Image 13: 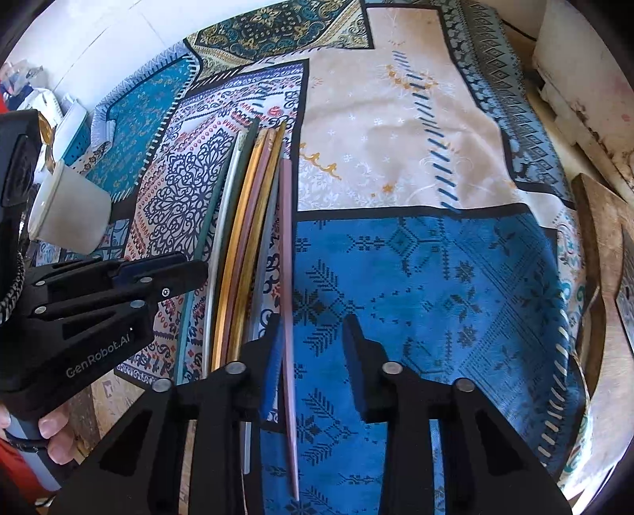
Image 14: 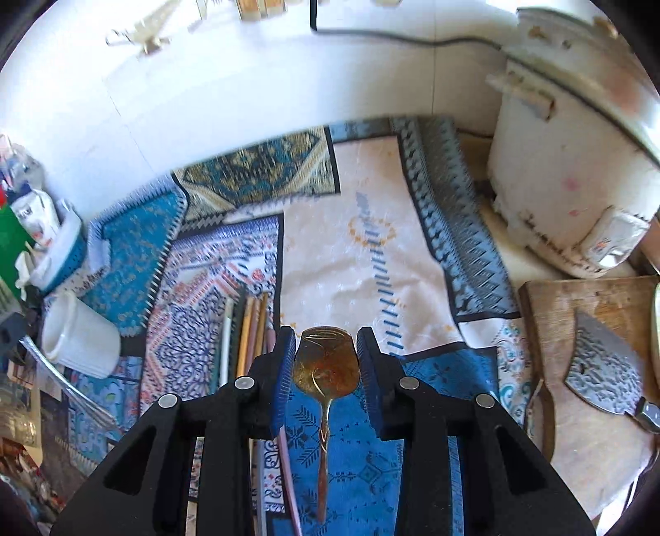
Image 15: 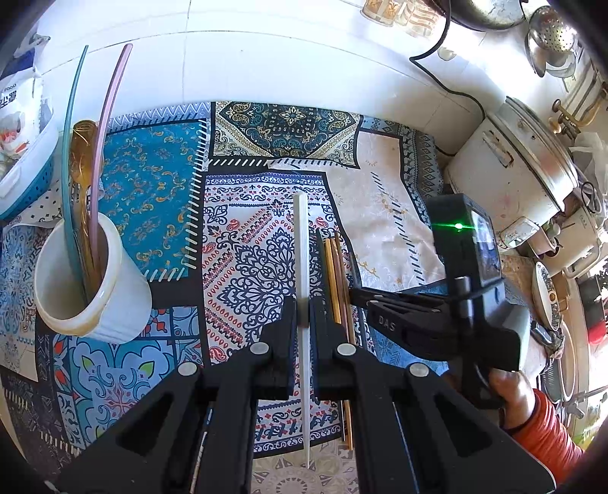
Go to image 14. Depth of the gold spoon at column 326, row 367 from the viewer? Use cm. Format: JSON {"estimate_cm": 11.6}
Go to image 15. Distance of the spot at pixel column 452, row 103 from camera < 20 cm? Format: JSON {"estimate": false}
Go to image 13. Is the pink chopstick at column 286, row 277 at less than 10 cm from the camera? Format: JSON {"estimate": false}
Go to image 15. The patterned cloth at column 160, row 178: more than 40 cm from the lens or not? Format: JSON {"estimate": false}
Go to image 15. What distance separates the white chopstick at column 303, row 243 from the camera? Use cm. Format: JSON {"estimate_cm": 10.9}
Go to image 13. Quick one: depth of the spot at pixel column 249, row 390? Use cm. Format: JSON {"estimate_cm": 6.8}
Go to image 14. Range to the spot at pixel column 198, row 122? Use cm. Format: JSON {"estimate_cm": 27.5}
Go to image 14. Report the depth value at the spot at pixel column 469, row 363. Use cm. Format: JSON {"estimate_cm": 17.1}
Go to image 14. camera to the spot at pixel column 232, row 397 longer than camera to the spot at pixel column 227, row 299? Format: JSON {"estimate": false}
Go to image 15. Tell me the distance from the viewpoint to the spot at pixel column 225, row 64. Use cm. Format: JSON {"estimate_cm": 23.1}
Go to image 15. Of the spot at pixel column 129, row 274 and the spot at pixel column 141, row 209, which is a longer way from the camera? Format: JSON {"estimate": "spot at pixel column 141, row 209"}
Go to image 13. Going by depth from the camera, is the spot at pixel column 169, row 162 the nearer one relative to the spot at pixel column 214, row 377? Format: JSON {"estimate": false}
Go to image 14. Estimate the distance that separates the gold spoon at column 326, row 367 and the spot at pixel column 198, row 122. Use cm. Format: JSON {"estimate_cm": 34.4}
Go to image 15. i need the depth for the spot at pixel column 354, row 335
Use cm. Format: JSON {"estimate_cm": 22.1}
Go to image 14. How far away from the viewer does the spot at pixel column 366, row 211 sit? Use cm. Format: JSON {"estimate_cm": 29.5}
